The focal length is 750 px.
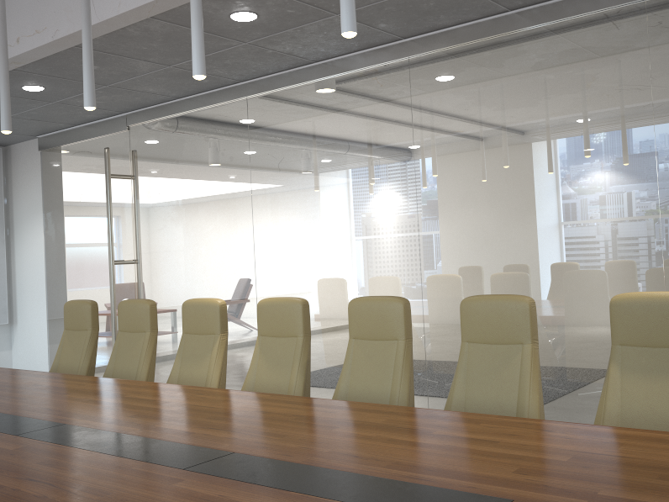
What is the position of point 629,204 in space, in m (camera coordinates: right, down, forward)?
(2.11, -0.33, 5.25)

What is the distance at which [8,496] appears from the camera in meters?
2.61

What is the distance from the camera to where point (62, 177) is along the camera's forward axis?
986 cm

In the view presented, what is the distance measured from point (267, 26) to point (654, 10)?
2866 mm

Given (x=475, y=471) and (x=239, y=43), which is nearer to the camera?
(x=475, y=471)

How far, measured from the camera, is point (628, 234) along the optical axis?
5.26 metres

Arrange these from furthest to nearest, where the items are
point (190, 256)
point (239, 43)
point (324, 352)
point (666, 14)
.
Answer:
point (190, 256), point (324, 352), point (239, 43), point (666, 14)

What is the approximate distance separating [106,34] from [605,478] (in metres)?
5.02

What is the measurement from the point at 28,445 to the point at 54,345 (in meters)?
7.11

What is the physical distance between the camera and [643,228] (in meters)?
5.20

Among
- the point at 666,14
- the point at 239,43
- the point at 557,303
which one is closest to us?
the point at 666,14

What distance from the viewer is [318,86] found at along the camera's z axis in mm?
7050

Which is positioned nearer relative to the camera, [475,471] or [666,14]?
[475,471]

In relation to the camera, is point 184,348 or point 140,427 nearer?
point 140,427

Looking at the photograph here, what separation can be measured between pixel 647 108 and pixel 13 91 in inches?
236

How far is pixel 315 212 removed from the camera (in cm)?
712

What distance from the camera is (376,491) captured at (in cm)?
241

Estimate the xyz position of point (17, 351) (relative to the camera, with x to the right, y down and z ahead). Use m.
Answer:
(-4.49, 1.42, 10.74)

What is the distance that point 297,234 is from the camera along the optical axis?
7.27 meters

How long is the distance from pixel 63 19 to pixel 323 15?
80.7 inches

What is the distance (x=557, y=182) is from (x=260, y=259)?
321 centimetres

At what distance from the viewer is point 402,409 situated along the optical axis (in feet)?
11.9

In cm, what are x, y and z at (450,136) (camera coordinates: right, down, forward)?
(97, -95, 616)
